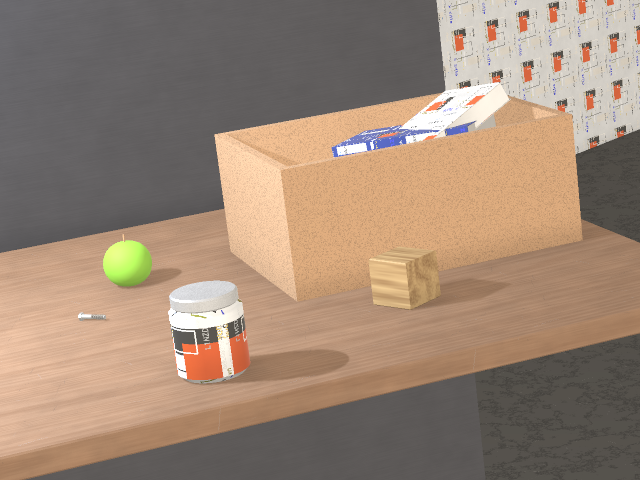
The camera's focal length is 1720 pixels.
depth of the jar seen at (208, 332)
Roughly 1.87 metres.
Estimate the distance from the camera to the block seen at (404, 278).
Roughly 2.06 metres.
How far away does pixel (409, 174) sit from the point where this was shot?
Roughly 2.17 metres.
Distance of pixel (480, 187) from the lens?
Roughly 2.21 metres.
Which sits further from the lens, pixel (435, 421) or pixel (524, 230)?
Pixel (435, 421).
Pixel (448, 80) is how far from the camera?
Roughly 6.12 metres.
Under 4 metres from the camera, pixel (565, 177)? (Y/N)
Y.
